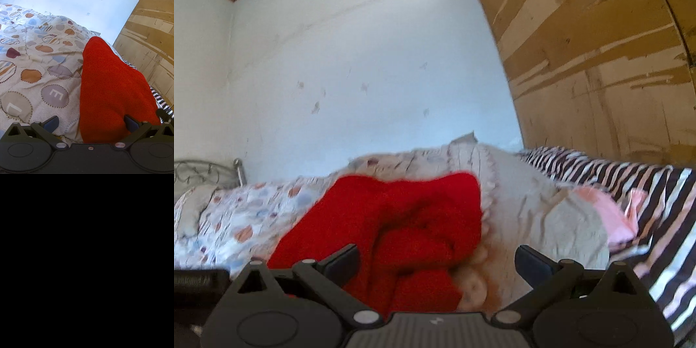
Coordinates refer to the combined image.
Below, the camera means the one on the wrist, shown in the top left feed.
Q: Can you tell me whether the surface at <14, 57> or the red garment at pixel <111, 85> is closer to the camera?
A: the red garment at pixel <111, 85>
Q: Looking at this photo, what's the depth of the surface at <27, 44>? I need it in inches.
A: 11.4 in
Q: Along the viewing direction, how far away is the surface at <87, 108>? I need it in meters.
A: 0.149 m
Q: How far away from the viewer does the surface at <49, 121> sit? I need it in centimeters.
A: 11.3 cm
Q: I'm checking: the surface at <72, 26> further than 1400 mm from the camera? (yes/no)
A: no
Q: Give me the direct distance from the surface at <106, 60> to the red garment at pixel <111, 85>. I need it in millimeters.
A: 63 mm
